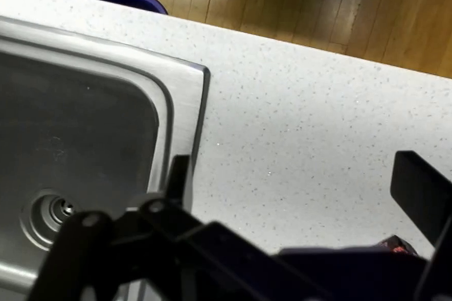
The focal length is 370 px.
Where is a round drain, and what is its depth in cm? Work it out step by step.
Position in the image: (51, 207)
Opposite edges: (28, 238), (61, 195)
Span in pixels = √((61 - 28)² + (238 - 195)²) = 54 px
Real span ≈ 9.1 cm
Depth = focal length × real span / span in pixels = 370 × 9.1 / 54 = 62.4 cm
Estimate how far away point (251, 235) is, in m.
0.439
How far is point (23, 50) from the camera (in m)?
0.422
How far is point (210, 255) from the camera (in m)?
0.085
